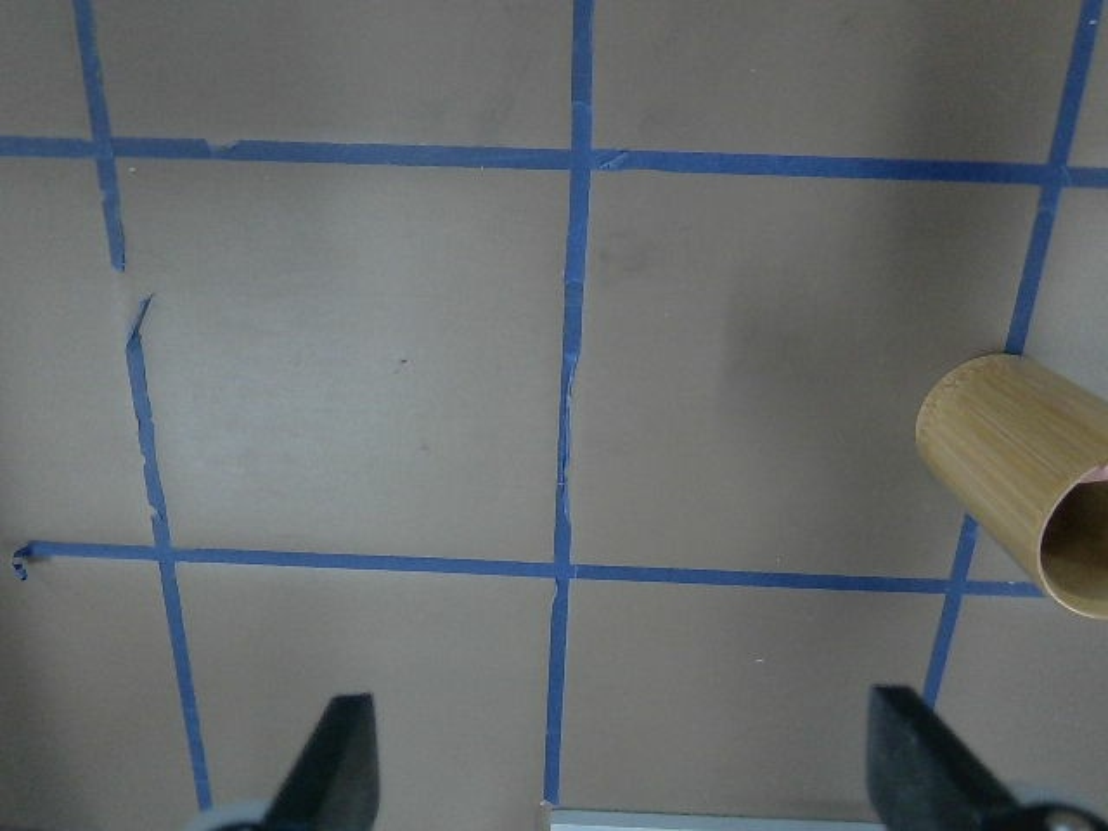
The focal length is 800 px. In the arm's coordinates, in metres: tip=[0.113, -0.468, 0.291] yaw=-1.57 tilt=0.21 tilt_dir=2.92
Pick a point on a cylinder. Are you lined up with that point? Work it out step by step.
Cylinder: at (1010, 433)
Where the gripper would land: (603, 364)
Gap right in the image ~ 0.187 m
Gap up in the image ~ -0.017 m
Image right, in the arm's axes = (cos(yaw), sin(yaw)) = (cos(-1.57), sin(-1.57)) = (0.001, -1.000)
Image up, in the arm's axes = (-sin(yaw), cos(yaw)) = (1.000, 0.001)
Move = gap right * image right + gap up * image up = 0.187 * (0.001, -1.000) + (-0.017) * (1.000, 0.001) = (-0.017, -0.187) m
Goal = tip + move = (0.113, -0.468) + (-0.017, -0.187) = (0.096, -0.655) m
Length of the move = sqrt((-0.017)**2 + (-0.187)**2) = 0.188 m
Lined up (within 0.02 m)? 0.188 >= 0.02, so no
